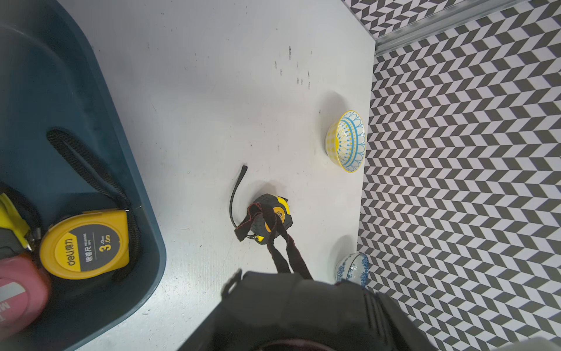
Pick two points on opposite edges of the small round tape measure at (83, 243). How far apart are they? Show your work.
True size ≈ 5.5 cm
Edges: (80, 214), (88, 278)
Size in the image = sqrt((88 - 80)^2 + (278 - 214)^2) = 64 px
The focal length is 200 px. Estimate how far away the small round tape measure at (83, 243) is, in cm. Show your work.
Depth = focal length * true size / size in the image = 200 * 5.5 / 64 = 17.2 cm
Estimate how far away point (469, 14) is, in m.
0.459
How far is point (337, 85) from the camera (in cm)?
50.3
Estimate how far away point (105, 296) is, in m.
0.192
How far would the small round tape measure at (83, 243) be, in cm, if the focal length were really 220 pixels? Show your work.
Depth = focal length * true size / size in the image = 220 * 5.5 / 64 = 18.9 cm
